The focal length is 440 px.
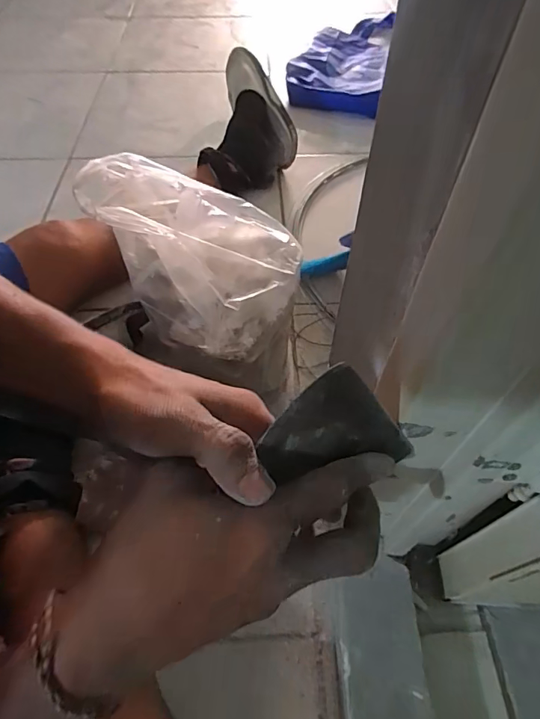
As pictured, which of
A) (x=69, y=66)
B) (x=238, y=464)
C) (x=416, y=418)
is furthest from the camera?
(x=69, y=66)

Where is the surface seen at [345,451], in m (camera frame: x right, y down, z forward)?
(0.036, 0.044, 0.213)

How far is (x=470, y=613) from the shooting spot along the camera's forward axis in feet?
1.345

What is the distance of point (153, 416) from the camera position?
0.623ft

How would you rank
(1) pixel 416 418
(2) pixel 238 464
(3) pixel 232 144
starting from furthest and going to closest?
(3) pixel 232 144 > (1) pixel 416 418 > (2) pixel 238 464

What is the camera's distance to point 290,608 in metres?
0.413

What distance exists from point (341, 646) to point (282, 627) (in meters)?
0.066

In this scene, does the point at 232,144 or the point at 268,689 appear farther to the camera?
the point at 232,144

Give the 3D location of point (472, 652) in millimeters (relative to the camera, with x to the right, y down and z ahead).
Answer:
(183, 266, 401)

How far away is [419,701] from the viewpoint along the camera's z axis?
1.098 ft

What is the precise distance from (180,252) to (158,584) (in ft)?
1.092

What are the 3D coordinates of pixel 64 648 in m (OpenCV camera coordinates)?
(-0.074, 0.105, 0.161)

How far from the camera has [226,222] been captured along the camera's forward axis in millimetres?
472

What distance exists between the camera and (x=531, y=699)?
14.87 inches

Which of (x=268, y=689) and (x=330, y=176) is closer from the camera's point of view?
(x=268, y=689)

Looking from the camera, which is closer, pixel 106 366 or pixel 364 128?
pixel 106 366

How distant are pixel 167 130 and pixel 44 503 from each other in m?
0.819

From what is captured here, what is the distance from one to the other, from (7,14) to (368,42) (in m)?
1.154

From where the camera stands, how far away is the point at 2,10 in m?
1.429

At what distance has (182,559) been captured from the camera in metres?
0.171

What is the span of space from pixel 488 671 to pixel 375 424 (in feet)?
1.107

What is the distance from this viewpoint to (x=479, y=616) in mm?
410

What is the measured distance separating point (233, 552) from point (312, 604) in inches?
11.62
